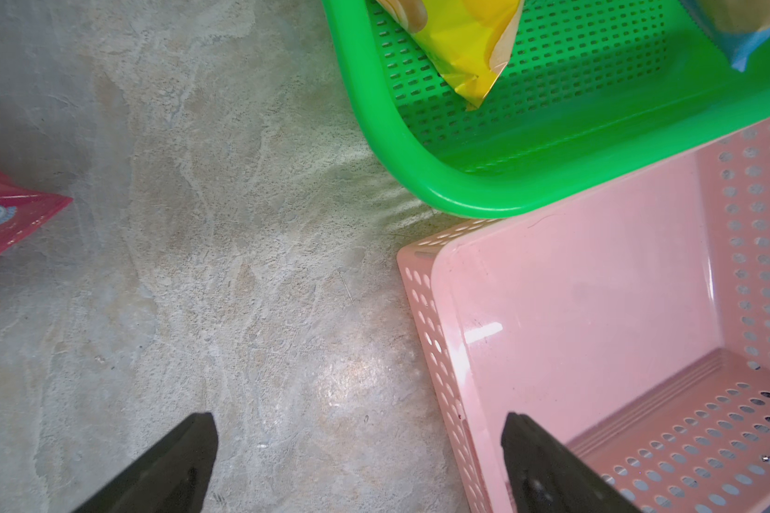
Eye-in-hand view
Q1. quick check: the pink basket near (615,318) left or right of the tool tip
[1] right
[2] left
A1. [1]

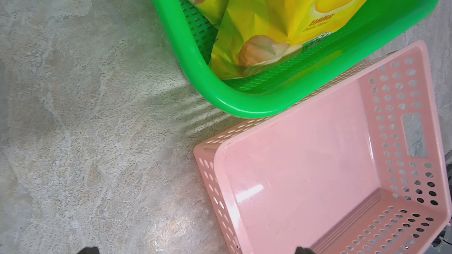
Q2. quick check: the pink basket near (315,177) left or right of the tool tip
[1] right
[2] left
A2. [1]

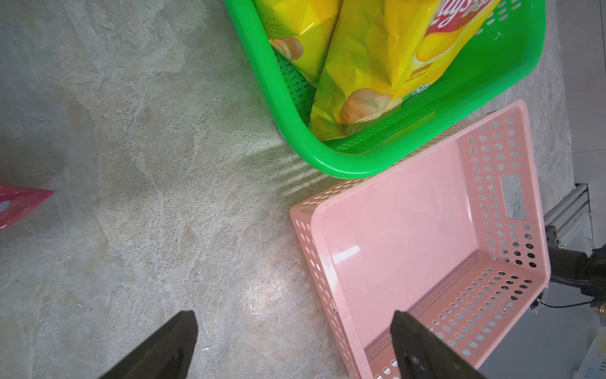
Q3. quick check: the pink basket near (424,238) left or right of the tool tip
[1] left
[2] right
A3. [2]

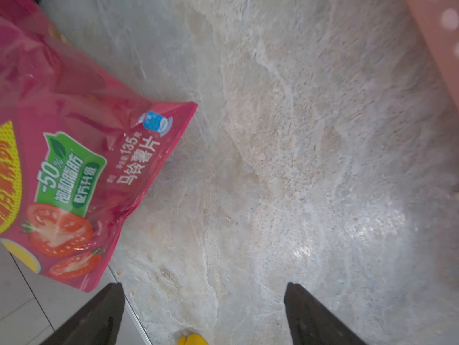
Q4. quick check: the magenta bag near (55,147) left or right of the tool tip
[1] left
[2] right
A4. [1]

